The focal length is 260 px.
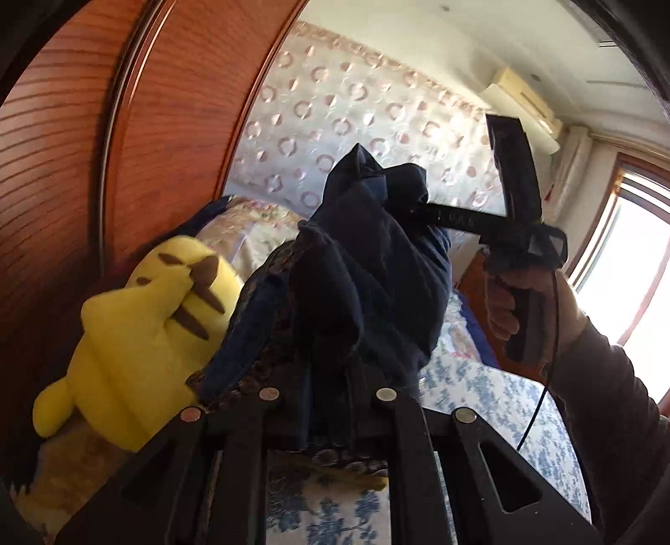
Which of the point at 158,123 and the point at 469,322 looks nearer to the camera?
the point at 158,123

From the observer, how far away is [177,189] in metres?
0.660

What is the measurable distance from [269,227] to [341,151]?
1.048 meters

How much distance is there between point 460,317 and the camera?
1.199 m

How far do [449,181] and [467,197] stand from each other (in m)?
0.210

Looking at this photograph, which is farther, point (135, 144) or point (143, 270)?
point (135, 144)

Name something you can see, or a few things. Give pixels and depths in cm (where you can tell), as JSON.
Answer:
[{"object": "small dark blue garment", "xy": [368, 268]}, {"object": "blue-flowered sheet", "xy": [481, 389], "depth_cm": 33.1}, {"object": "yellow plush toy", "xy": [142, 335], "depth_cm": 22.5}, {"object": "window", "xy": [628, 272]}, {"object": "patterned curtain", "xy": [356, 117], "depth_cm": 157.0}]

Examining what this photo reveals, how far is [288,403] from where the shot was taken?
0.246ft

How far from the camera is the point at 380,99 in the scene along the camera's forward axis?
148.8 centimetres

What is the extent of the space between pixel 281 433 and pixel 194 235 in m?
0.842

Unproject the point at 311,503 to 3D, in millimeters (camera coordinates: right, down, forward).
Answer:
(-12, 161, 136)

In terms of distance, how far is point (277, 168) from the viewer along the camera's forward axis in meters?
1.785

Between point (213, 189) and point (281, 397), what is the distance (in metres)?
1.064

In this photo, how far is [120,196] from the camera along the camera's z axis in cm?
40.4

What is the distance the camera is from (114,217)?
16.22 inches

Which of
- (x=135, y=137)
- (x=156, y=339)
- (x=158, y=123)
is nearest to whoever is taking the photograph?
(x=156, y=339)

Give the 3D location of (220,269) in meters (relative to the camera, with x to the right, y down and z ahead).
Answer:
(-0.171, -0.020, 0.387)

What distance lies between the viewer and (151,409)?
0.196 metres
